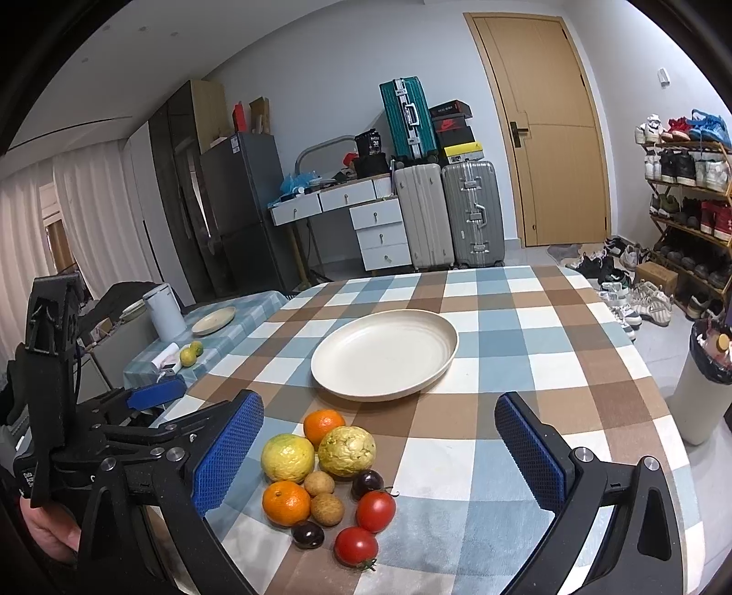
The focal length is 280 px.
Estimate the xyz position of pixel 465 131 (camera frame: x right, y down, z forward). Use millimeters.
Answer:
(597, -1267, 1555)

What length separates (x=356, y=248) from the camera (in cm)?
240.8

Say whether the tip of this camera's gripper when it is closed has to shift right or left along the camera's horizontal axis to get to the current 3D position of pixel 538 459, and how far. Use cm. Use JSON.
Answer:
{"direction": "right", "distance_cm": 4.9}

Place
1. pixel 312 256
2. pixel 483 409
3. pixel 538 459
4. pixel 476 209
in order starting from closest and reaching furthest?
pixel 538 459 → pixel 483 409 → pixel 476 209 → pixel 312 256

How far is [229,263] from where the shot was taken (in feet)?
7.564

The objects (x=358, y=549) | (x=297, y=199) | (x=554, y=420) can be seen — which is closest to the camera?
(x=358, y=549)

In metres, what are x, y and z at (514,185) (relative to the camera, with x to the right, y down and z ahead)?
(1.127, -1.092, 1.967)

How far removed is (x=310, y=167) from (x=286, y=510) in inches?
101.20

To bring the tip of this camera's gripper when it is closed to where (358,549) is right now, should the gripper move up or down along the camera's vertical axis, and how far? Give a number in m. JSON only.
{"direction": "down", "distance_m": 0.122}

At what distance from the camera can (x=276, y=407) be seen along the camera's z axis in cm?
34.0

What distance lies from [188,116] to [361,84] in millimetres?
1666

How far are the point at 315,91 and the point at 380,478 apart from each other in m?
2.764

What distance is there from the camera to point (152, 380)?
0.724m

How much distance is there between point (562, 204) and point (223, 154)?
9.552 ft

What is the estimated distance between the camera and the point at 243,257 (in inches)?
87.48

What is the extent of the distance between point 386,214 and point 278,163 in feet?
4.136

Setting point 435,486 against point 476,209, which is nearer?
point 435,486

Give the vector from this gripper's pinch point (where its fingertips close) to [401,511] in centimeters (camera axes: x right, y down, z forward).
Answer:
(1.7, 12.0, 5.6)

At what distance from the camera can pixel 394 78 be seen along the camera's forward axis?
5.603 feet

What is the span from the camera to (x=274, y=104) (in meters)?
1.965

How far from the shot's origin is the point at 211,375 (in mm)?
444

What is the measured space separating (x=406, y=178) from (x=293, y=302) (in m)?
1.371

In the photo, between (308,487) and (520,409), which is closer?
(520,409)

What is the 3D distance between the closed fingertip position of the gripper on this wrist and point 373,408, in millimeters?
189

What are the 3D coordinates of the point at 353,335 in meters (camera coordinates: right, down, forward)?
(-0.041, 0.031, 0.446)

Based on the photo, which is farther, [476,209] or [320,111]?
[320,111]

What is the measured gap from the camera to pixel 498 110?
1.677m
